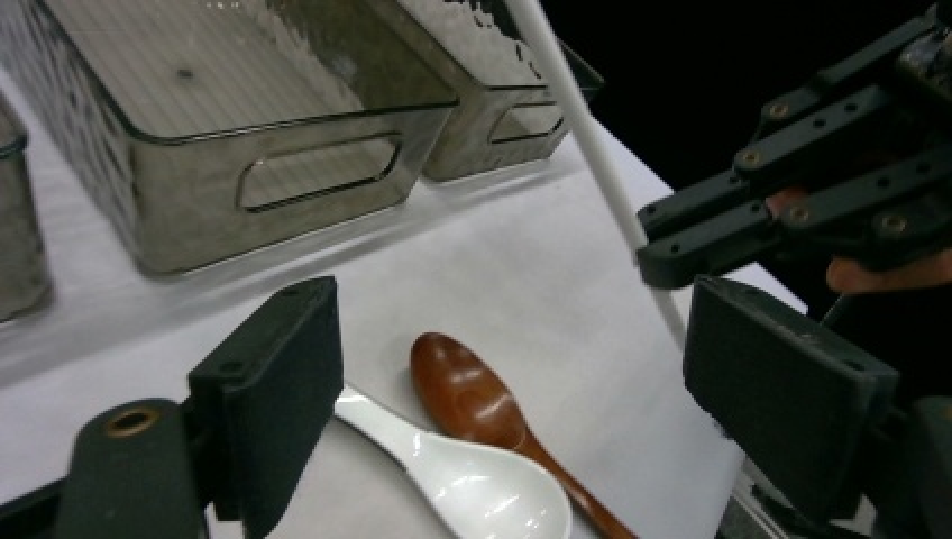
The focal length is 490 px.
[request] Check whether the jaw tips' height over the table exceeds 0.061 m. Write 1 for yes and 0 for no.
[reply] 1
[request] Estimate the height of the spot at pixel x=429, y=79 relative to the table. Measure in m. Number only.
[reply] 0.072
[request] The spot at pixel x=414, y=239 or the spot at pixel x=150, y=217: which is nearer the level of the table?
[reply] spot at pixel x=414, y=239
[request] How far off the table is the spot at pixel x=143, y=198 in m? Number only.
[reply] 0.047
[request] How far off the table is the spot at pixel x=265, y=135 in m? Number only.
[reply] 0.074
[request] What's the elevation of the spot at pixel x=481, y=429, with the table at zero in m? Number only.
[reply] 0.015
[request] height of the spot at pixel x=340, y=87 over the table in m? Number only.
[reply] 0.018
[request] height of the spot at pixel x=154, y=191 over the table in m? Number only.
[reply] 0.053
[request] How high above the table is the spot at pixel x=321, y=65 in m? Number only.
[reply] 0.017
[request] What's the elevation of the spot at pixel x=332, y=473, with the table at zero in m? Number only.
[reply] 0.000
